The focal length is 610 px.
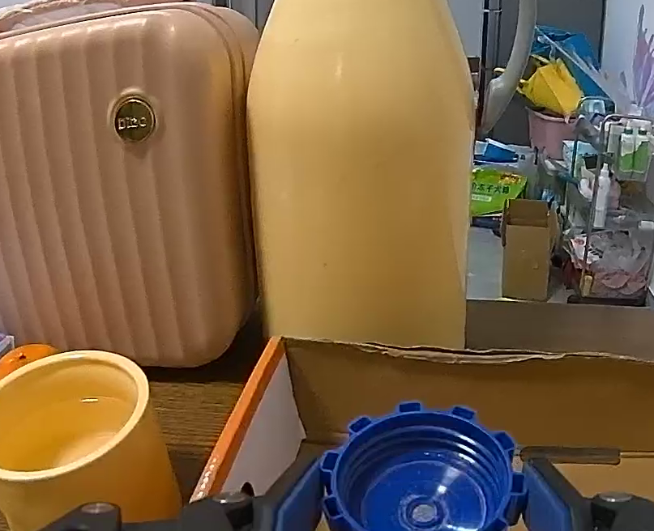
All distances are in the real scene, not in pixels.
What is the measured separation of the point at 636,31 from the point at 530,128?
0.713 metres

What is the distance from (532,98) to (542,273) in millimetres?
902

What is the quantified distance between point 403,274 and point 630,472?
17.4 centimetres

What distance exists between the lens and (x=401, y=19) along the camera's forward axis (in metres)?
0.307

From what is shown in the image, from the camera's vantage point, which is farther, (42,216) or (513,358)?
(42,216)

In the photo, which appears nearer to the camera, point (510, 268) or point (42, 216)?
point (42, 216)

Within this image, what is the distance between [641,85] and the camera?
1.980 metres

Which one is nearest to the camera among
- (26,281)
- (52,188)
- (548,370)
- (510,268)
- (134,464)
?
(134,464)

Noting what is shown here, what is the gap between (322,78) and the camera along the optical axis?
0.312 metres

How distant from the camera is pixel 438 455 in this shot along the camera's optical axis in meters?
0.157

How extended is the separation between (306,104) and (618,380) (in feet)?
0.725

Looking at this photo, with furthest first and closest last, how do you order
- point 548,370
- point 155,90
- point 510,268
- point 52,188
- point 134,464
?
point 510,268
point 52,188
point 155,90
point 548,370
point 134,464

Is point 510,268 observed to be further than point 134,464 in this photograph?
Yes

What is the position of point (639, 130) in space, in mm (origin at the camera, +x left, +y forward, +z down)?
(-917, 1618, -427)

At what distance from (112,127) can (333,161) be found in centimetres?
12.9

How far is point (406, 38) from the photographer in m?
0.310

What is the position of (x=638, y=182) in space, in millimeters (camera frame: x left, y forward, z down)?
(-976, 1737, -284)

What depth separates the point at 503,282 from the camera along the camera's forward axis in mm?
2035

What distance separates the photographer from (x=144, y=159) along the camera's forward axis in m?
0.333

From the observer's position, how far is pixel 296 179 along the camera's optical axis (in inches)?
13.21

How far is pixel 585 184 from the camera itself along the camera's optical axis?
76.46 inches

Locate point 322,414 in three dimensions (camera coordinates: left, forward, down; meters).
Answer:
(0.004, 0.328, 0.082)

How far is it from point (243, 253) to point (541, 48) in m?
2.386
